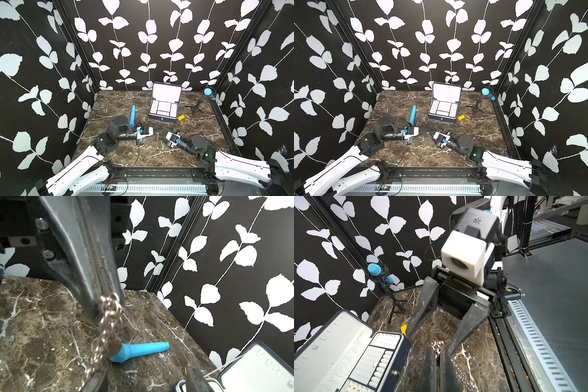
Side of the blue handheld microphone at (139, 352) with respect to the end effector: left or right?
Left.
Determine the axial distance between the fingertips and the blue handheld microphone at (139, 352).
Roughly 10.4 inches.
